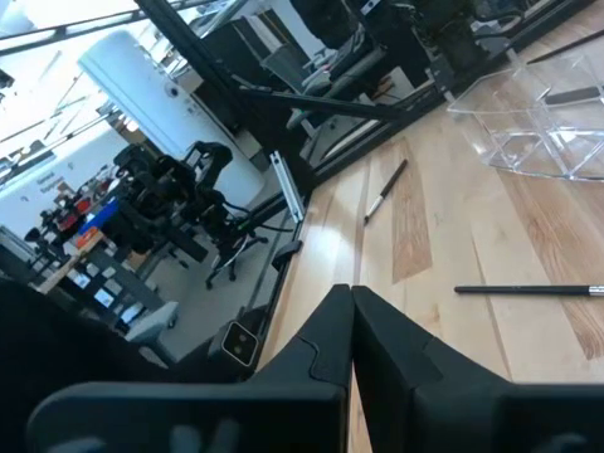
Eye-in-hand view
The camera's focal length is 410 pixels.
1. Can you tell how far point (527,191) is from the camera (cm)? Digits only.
37.3
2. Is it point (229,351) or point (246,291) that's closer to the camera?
point (229,351)
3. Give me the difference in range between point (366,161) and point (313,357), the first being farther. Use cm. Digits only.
65.6
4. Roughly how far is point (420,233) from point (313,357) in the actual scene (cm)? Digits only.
39.9
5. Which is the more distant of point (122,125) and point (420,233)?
point (122,125)
